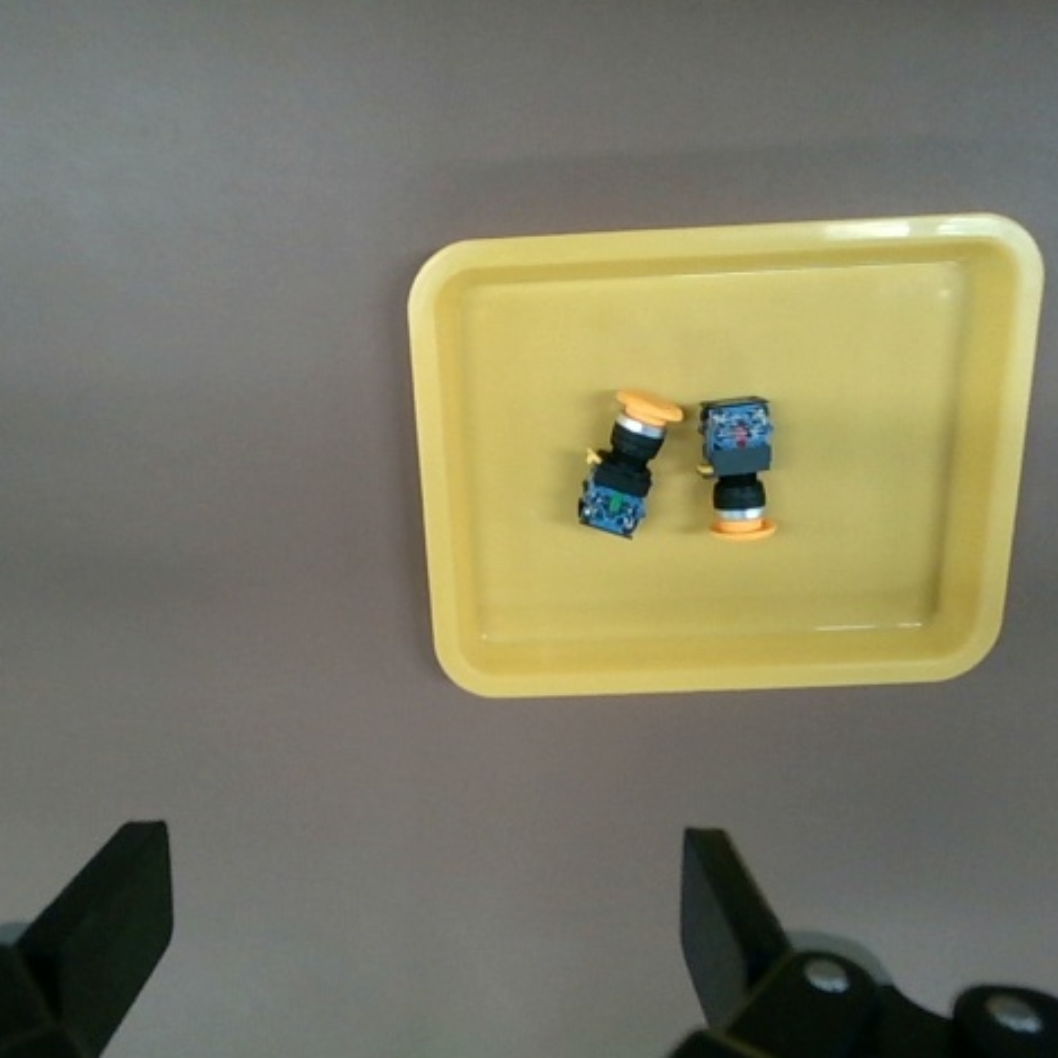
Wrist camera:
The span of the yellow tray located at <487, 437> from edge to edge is 335 millimetres.
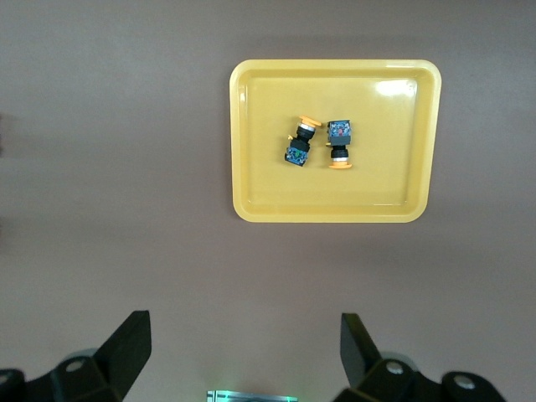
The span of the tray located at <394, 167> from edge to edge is 335 millimetres.
